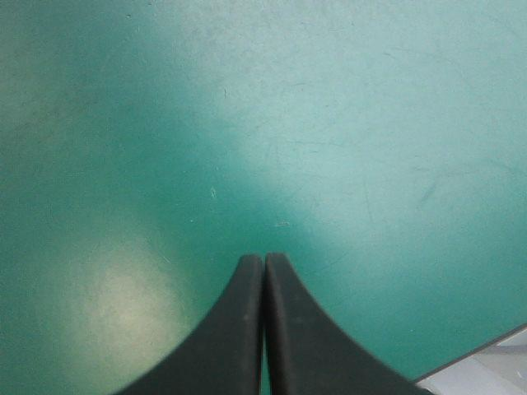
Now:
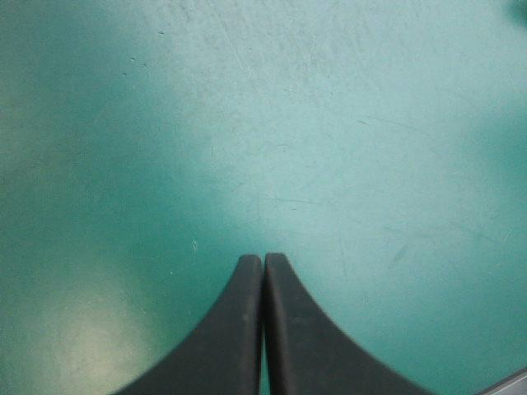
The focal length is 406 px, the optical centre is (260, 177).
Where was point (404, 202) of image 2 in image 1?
[433, 139]
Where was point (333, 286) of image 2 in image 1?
[358, 229]
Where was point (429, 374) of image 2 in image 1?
[459, 313]
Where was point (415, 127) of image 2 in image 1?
[445, 57]
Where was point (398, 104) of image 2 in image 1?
[426, 31]
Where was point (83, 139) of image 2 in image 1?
[92, 87]
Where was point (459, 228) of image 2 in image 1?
[493, 163]
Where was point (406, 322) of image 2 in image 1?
[435, 262]
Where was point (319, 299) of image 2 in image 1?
[343, 242]
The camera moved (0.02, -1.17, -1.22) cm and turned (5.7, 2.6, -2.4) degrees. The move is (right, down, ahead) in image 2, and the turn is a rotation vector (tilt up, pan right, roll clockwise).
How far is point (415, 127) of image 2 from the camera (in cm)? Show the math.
In image 1: (445, 57)
Lens distortion: small
Without the rotation = (445, 57) rotated by (-5.7, -2.6, 2.4) degrees = (423, 109)
Shift in y = 109 - 127 = -18 px
Pixels from centre = 109 - 177 = -68 px
Depth = (focal length * move down - pixels from centre * move ahead) / shift = (406 * (-1.17) - (-68) * (-1.22)) / (-18) = (-475.02 - 82.96) / (-18) = -557.98 / (-18) = 31.0 cm
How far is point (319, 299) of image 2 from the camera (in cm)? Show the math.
In image 1: (343, 242)
Lens distortion: small
Without the rotation = (343, 242) rotated by (-5.7, -2.6, 2.4) degrees = (322, 287)
Shift in y = 287 - 299 = -12 px
Pixels from centre = 287 - 177 = 110 px
Depth = (focal length * move down - pixels from centre * move ahead) / shift = (406 * (-1.17) - 110 * (-1.22)) / (-12) = (-475.02 - (-134.2)) / (-12) = -340.82 / (-12) = 28.4 cm
